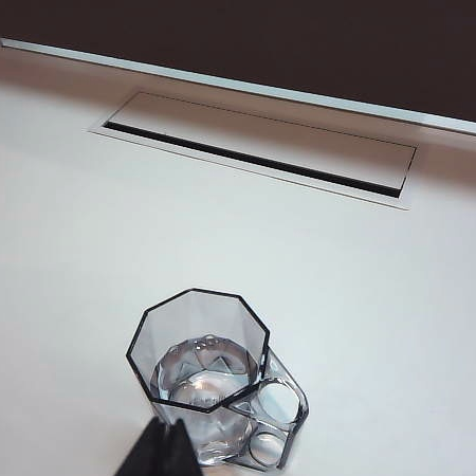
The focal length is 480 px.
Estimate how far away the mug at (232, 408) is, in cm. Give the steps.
Actual size ≈ 13.4 cm
Edges: (171, 298), (267, 470)
Apparent size = √((267 - 171)² + (470 - 298)²) = 197 px
Distance from the camera = focal length × actual size / apparent size = 480 × 13.4 / 197 = 32.6 cm
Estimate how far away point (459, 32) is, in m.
0.479
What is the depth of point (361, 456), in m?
0.326
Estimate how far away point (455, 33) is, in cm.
48.1
